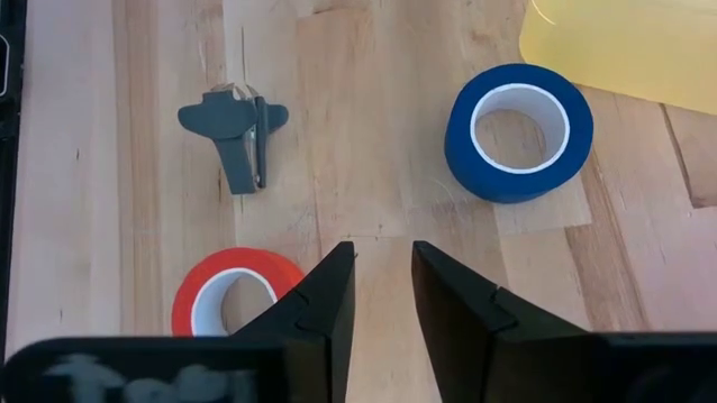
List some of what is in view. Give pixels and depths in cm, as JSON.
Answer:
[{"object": "red tape roll", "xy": [236, 293], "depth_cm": 19.1}, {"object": "dark staple remover", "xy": [237, 133], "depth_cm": 16.7}, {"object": "blue tape roll", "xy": [518, 133], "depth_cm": 18.4}]

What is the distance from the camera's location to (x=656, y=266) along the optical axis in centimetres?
16.5

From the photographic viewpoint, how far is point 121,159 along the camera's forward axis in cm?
21.4

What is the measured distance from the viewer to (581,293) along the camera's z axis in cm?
16.7

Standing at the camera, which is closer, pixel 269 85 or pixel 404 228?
pixel 404 228

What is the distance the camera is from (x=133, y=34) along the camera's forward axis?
0.752 feet

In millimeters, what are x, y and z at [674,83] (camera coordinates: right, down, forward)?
(140, -52, 161)

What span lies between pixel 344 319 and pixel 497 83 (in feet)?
0.447

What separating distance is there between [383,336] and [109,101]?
0.701 feet

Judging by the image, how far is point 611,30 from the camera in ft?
0.477

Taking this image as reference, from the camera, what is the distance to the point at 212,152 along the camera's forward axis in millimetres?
207

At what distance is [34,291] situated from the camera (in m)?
0.207

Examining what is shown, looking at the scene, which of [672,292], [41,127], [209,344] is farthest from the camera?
[41,127]

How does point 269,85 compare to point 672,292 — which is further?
point 269,85

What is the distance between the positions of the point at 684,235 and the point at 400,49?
0.163 m

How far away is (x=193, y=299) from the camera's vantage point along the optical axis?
16.8 cm

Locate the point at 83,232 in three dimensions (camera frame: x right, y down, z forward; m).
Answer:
(-0.159, 0.018, 0.210)

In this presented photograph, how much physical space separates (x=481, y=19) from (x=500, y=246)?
12.2 cm
